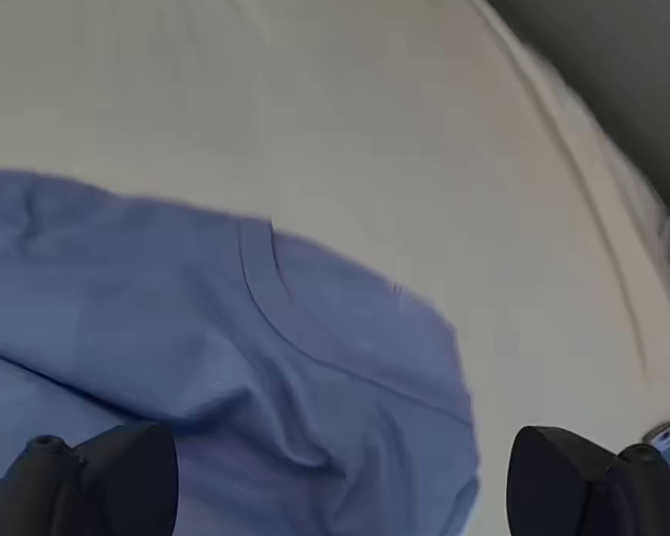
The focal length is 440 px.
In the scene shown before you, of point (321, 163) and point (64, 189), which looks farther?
point (321, 163)

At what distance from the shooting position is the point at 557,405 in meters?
0.301

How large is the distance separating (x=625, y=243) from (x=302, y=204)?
0.371m

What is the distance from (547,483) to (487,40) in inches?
24.08

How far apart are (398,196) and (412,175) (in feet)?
0.101

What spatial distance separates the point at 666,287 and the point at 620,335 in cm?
13.2

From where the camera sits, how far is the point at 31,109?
0.788ft

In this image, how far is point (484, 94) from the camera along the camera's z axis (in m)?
0.464

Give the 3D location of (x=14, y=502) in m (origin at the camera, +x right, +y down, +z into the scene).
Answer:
(-0.053, 0.040, 0.055)

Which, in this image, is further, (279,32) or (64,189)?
(279,32)

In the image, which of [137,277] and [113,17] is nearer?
[137,277]

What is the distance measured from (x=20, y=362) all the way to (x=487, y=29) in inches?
26.40

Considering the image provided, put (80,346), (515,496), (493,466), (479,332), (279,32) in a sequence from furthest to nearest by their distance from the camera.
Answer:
(279,32) → (479,332) → (493,466) → (80,346) → (515,496)

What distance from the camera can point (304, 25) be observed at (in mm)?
394

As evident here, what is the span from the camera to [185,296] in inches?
9.06

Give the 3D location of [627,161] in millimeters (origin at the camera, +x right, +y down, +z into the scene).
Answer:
(412, -143, 520)

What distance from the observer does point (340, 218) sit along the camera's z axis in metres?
0.301

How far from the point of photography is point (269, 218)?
0.908ft

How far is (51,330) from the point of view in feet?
0.638

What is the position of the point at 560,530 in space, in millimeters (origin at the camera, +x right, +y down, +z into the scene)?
(48, 58, 77)

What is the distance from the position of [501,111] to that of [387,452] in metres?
0.395

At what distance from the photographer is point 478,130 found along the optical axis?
0.420m

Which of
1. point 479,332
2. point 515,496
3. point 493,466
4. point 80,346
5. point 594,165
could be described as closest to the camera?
point 515,496
